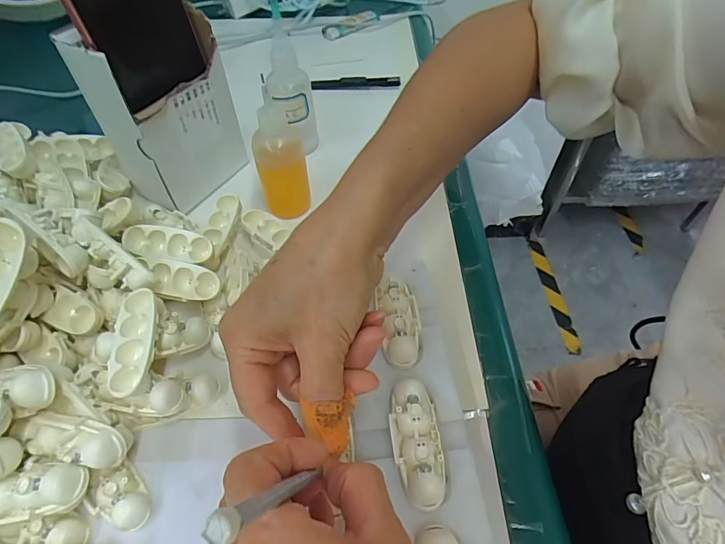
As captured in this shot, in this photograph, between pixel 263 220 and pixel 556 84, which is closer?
pixel 556 84

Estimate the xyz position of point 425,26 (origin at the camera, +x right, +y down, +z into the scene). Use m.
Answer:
(0.086, -0.338, 0.591)

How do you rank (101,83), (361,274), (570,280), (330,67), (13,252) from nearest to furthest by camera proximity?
(361,274) < (13,252) < (101,83) < (330,67) < (570,280)

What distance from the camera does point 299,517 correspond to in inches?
5.07

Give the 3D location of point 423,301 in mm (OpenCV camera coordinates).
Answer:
(40, 19, 281)

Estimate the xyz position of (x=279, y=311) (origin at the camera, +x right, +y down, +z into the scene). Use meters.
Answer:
(-0.036, 0.017, 0.188)

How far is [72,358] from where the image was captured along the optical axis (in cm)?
25.7

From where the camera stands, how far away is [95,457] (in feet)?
0.681

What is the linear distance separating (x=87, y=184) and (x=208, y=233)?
9.9cm

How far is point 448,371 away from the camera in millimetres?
260

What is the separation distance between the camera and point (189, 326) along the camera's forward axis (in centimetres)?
26.8

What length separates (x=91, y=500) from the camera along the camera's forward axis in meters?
0.223

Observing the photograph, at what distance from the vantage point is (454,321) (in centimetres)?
28.1

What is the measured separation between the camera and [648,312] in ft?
4.031

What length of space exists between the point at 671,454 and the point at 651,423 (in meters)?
0.016

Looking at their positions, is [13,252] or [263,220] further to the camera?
[263,220]

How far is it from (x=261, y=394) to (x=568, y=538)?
24.7 cm

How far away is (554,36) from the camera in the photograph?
25.4cm

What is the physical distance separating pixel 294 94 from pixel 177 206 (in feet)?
0.432

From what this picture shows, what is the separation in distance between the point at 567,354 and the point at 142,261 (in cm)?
115.4

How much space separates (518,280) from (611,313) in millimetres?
275

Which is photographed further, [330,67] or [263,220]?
[330,67]

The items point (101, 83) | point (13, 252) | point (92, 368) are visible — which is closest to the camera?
point (13, 252)
